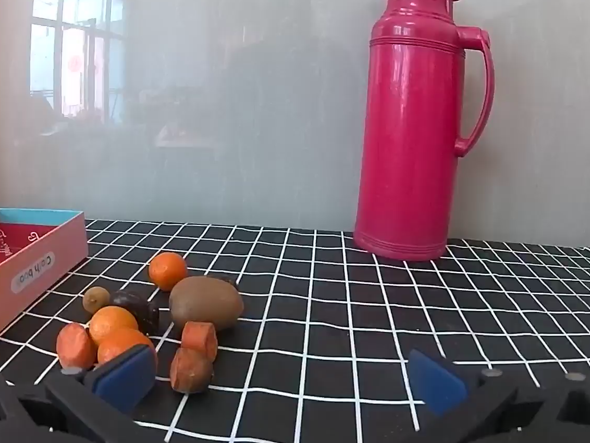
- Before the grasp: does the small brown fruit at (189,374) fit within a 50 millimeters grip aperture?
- yes
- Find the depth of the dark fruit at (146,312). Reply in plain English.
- The dark fruit at (146,312) is at a depth of 304 millimeters.
